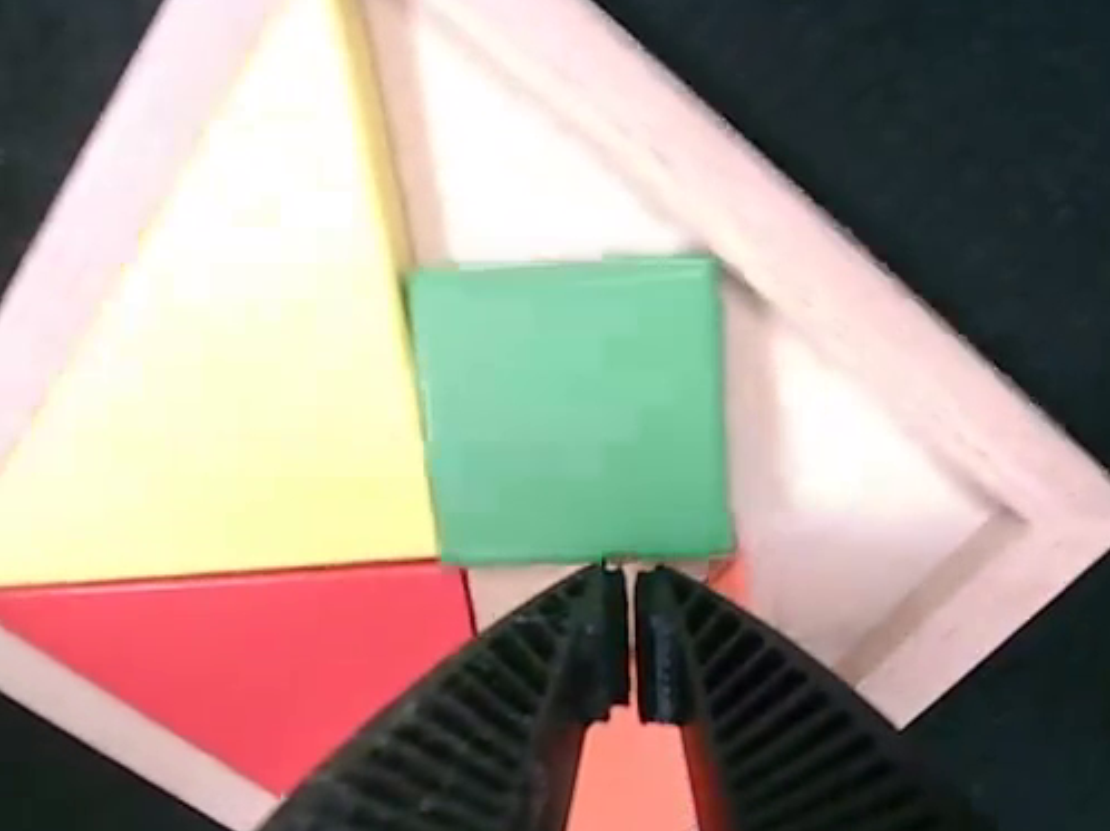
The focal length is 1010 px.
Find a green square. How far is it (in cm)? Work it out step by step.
Position in the image: (571, 408)
Endpoints: (422, 417), (723, 405)
Size in the image = √((723 - 422)² + (417 - 405)²) = 301 px
Physical size ≈ 3.8 cm
Distance = focal length × physical size / size in the image = 1010 × 3.8 / 301 = 12.8 cm
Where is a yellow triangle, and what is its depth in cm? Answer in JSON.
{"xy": [244, 411], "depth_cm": 12.8}
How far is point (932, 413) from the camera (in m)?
0.127
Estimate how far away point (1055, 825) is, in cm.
15.5
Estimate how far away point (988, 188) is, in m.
0.120
